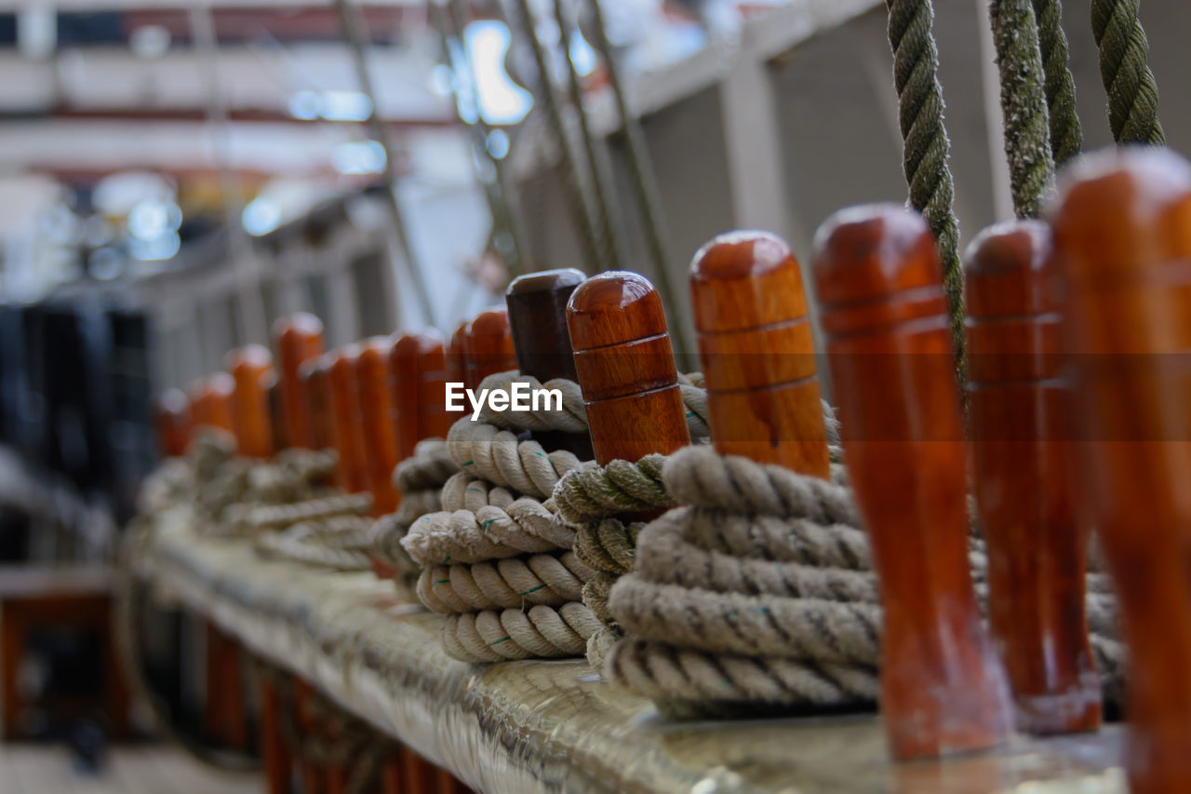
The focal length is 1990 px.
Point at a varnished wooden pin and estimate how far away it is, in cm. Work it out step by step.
Pixel: (910, 477)
Edges: (867, 210), (953, 748)
Apparent span = √((953 - 867)² + (748 - 210)²) = 545 px
Actual span ≈ 19.0 cm
Distance = focal length · actual span / apparent span = 1990 · 19.0 / 545 = 69.4 cm
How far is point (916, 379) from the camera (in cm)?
68.7
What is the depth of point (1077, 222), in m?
0.595
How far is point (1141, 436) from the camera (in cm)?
59.6
